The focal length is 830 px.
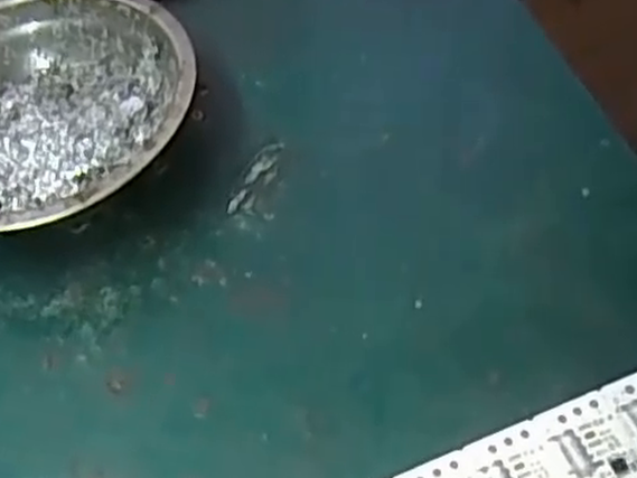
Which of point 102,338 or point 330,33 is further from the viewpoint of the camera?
point 330,33

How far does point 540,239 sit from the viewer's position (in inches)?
12.50

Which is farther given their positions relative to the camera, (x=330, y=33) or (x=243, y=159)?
(x=330, y=33)

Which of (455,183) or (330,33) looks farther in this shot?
(330,33)

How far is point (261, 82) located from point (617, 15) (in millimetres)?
678

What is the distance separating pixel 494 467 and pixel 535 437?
1.8cm

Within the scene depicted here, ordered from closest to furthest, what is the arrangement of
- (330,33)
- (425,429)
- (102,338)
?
(425,429) → (102,338) → (330,33)

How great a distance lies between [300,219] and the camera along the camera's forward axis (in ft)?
1.080

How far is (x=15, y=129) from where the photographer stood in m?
0.340

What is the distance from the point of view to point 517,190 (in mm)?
332

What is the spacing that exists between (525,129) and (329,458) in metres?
0.161

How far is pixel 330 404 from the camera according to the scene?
28.6cm

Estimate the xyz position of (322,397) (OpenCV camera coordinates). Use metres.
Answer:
(0.002, 0.054, 0.288)

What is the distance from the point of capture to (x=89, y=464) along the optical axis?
0.920 feet

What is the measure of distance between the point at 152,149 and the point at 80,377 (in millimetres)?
85

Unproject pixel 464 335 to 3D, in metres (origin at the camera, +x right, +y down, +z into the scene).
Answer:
(0.052, 0.034, 0.300)

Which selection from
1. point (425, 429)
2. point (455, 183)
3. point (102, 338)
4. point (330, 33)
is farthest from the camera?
point (330, 33)

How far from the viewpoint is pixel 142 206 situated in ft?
1.119

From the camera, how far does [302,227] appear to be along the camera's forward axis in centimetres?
32.7

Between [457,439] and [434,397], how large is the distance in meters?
0.016

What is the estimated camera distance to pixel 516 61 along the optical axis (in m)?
0.369

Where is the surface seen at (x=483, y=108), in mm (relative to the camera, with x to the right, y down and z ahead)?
(72, -57, 360)

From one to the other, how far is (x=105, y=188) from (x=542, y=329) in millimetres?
162
